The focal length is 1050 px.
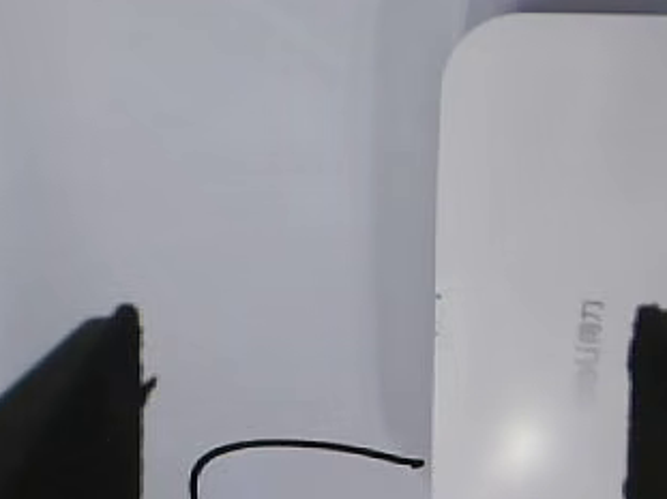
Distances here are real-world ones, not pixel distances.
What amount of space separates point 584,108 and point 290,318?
0.090m

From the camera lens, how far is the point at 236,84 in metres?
0.227

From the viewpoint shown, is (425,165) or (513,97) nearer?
(513,97)

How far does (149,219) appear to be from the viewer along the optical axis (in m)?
0.242

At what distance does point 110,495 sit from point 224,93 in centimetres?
13.3

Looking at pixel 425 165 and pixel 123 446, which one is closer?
pixel 123 446

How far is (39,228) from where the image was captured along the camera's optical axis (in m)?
0.248

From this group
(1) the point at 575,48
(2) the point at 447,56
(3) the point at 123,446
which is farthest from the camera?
(2) the point at 447,56

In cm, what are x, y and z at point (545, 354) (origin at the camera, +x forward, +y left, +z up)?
(20.1, -4.0, -2.0)

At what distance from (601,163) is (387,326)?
2.83 inches

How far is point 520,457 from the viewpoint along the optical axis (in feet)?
0.691

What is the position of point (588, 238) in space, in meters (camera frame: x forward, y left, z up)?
(0.191, -0.047, 0.002)

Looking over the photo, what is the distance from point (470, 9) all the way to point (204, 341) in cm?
9.9

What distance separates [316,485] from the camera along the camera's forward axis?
25.7 centimetres

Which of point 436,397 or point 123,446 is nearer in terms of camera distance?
point 123,446

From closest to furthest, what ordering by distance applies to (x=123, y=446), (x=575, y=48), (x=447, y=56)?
(x=123, y=446), (x=575, y=48), (x=447, y=56)

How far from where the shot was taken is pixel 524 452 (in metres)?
0.210

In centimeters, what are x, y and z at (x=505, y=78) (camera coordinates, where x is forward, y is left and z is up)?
(18.5, -3.1, 3.1)

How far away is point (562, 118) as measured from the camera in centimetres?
18.5

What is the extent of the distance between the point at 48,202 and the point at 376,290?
78 mm

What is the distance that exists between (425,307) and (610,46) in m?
0.079

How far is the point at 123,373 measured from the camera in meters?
0.115

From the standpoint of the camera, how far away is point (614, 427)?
20.3 centimetres
